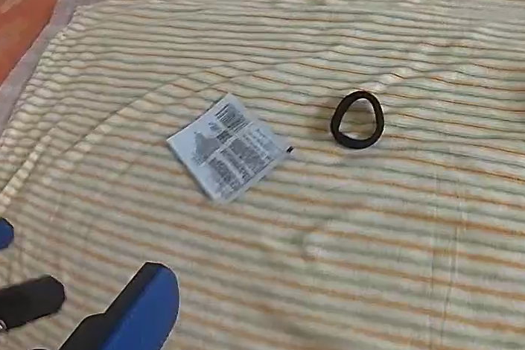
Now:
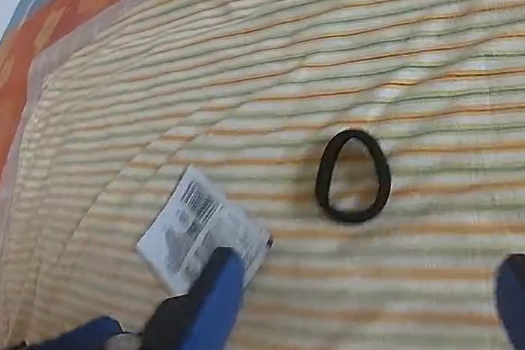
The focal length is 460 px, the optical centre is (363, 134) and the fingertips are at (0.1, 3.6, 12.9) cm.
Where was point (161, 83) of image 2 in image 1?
[209, 36]
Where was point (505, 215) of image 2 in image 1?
[454, 159]
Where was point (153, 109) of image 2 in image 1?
[198, 51]
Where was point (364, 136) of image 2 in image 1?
[371, 97]
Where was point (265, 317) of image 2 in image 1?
[273, 200]
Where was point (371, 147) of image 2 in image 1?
[375, 105]
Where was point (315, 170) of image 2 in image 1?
[331, 113]
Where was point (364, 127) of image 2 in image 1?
[371, 93]
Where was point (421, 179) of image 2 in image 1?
[402, 131]
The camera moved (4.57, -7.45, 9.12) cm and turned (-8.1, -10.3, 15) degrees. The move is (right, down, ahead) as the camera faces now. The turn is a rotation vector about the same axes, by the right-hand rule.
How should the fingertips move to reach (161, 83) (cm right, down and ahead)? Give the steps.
Same point in image 1: (209, 36)
Lens distortion: significant, but it mostly cancels in the depth
Corrected for the turn = (209, 36) rotated by (8.1, 10.3, -15) degrees = (264, 5)
Shift in x = 264 - 161 = 103 px
Pixels from centre = 264 - 363 = -99 px
Depth = (focal length × move right - pixels from centre × move ahead) / shift = (460 × 4.57 - (-99) × 9.12) / 103 = (2102.2 - (-902.88)) / 103 = 3005.08 / 103 = 29.2 cm
Right of the camera ≈ -13.7 cm
Down from the camera ≈ -3.5 cm
From the fingertips = (right, down, depth) - fingertips = (-13.7, -3.5, 29.2) - (0.1, 3.6, 12.9) = (-13.8, -7.1, 16.3) cm
Between the fingers? no
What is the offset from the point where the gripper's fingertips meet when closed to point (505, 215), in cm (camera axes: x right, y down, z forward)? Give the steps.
Same point in image 1: (454, 159)
Lens distortion: small
Corrected for the turn = (454, 159) rotated by (8.1, 10.3, -15) degrees = (539, 57)
Shift in y = 57 - 215 = -158 px
Pixels from centre = 57 - 134 = -77 px
Depth = (focal length × move down - pixels from centre × move ahead) / shift = (460 × (-7.45) - (-77) × 9.12) / (-158) = (-3427 - (-702.24)) / (-158) = -2724.76 / (-158) = 17.2 cm
Right of the camera ≈ 5.6 cm
Down from the camera ≈ 3.2 cm
From the fingertips = (right, down, depth) - fingertips = (5.6, 3.2, 17.2) - (0.1, 3.6, 12.9) = (5.5, -0.4, 4.3) cm
Between the fingers? no
